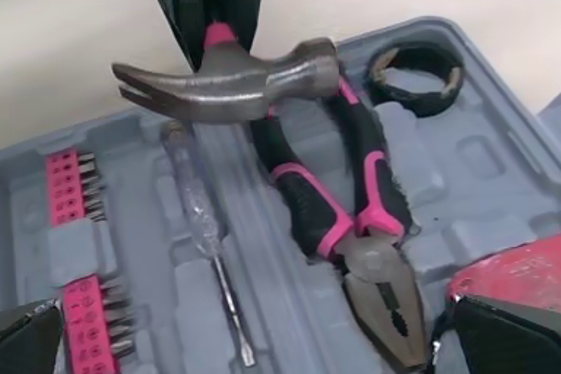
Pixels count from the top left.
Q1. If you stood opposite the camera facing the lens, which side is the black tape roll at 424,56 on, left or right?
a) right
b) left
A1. b

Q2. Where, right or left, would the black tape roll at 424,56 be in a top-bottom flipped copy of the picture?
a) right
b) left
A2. a

